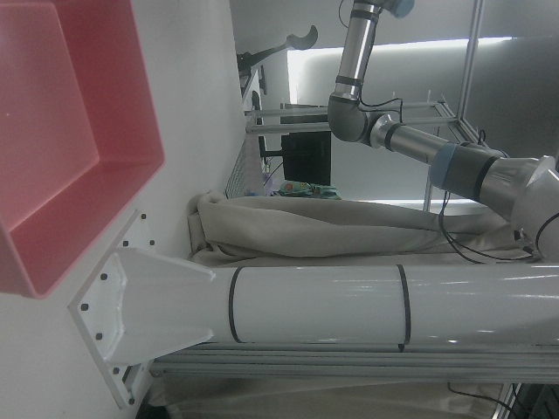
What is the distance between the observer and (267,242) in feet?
3.23

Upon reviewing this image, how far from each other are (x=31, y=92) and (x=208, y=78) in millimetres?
801

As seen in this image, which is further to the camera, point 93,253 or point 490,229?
point 490,229

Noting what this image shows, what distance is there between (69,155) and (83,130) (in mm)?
52

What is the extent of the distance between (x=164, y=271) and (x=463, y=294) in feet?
1.49

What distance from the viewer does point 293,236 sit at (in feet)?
3.24

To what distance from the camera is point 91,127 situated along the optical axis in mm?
590

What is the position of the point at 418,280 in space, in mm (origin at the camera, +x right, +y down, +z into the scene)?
(206, 110, 605)

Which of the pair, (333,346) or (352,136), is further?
(352,136)

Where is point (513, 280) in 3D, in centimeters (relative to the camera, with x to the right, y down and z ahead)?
(34.3, 10.8, 59.6)

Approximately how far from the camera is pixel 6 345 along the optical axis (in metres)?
0.42

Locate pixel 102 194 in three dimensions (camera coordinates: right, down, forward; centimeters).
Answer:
(-22.8, -1.7, 51.4)

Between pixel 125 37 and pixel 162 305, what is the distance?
1.279 feet

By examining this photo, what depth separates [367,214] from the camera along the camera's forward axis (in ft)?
3.50

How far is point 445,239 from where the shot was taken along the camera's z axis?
1037 millimetres

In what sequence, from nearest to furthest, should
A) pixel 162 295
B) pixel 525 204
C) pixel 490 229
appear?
pixel 162 295, pixel 525 204, pixel 490 229

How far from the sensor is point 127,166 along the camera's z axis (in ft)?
1.95

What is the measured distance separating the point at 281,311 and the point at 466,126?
1.36m

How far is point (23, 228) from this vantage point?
17.62 inches

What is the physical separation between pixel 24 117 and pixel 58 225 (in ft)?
0.43

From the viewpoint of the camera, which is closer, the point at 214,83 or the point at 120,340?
the point at 120,340

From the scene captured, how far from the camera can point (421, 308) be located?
1.918ft

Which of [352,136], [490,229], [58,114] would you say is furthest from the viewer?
[352,136]
